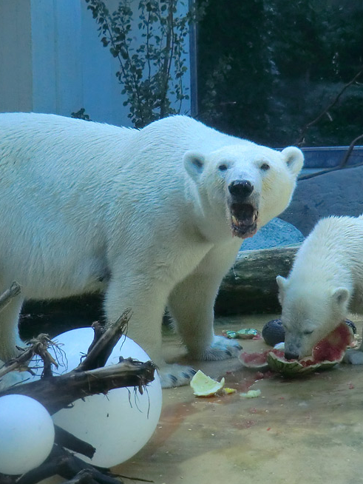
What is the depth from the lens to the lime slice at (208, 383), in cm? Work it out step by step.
Edges: (189, 383), (224, 383)
Physical size across the view ≈ 16.0 cm
Size in the image = 224 - 189 = 35 px
Focal length ≈ 710 px
Depth = focal length * physical size / size in the image = 710 * 16.0 / 35 = 324.6 cm
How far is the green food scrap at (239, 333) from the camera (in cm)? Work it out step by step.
Edges: (223, 333), (258, 333)
Physical size across the view ≈ 21.3 cm
Size in the image = 258 - 223 = 35 px
Depth = focal length * physical size / size in the image = 710 * 21.3 / 35 = 432.1 cm
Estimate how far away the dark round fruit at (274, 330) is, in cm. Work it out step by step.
Edges: (273, 319), (273, 346)
Physical size across the view ≈ 15.4 cm
Size in the image = 346 - 319 = 27 px
Depth = focal length * physical size / size in the image = 710 * 15.4 / 27 = 405.0 cm
